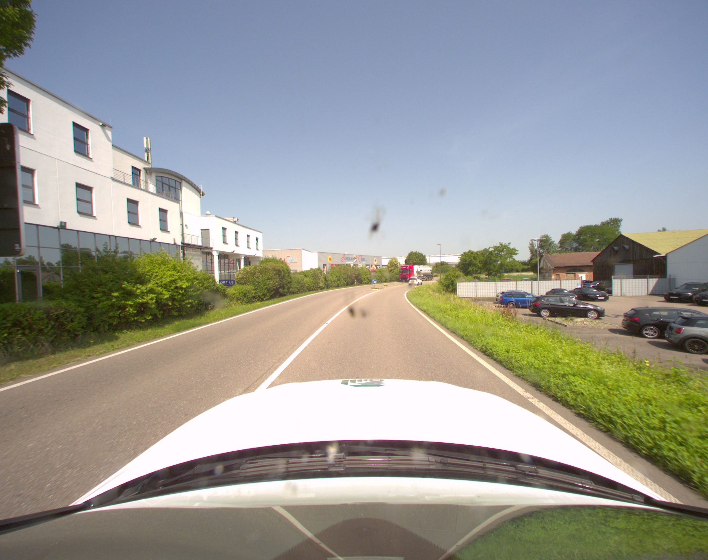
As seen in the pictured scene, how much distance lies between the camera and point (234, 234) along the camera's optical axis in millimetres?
39403

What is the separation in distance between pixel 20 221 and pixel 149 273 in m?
3.22

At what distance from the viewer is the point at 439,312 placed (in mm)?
10651

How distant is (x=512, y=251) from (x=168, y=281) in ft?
224

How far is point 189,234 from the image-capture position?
3319cm

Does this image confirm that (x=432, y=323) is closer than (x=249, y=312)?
Yes

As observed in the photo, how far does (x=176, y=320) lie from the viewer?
30.3 feet

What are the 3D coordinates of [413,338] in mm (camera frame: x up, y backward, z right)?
(-1525, -6857, 1403)

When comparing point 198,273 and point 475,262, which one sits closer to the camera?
point 198,273

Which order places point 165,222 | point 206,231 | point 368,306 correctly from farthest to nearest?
point 206,231 → point 165,222 → point 368,306

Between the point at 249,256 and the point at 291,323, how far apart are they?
42015 mm

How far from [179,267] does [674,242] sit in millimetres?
53618

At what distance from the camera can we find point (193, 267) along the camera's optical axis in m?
10.0

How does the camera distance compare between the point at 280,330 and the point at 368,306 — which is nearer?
the point at 280,330

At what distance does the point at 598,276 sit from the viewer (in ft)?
147

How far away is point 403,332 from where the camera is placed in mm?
7569

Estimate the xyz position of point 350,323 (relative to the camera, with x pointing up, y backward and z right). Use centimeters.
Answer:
(-154, -918, -31)

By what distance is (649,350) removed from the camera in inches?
425

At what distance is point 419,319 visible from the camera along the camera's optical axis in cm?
992

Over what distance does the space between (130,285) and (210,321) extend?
2726 millimetres

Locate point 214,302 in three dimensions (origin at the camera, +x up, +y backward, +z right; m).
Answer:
(-1.14, -13.02, -7.09)

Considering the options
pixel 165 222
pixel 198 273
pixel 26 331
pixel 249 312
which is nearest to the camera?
pixel 26 331

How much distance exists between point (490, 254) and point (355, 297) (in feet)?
170
